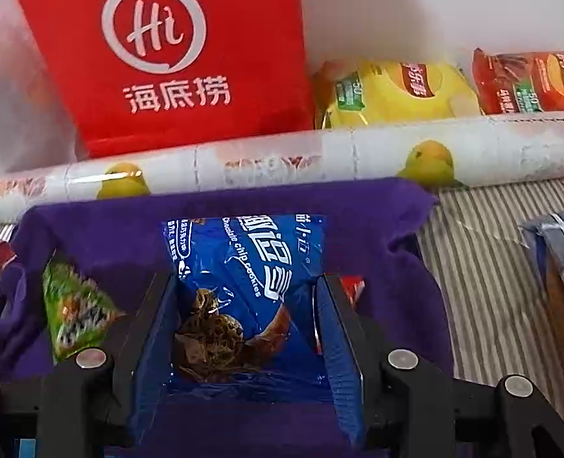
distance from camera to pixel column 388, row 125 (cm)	30.2
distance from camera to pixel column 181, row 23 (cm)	26.1
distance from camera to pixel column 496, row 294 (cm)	26.4
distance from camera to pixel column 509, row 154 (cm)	29.0
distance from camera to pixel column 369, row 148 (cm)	29.6
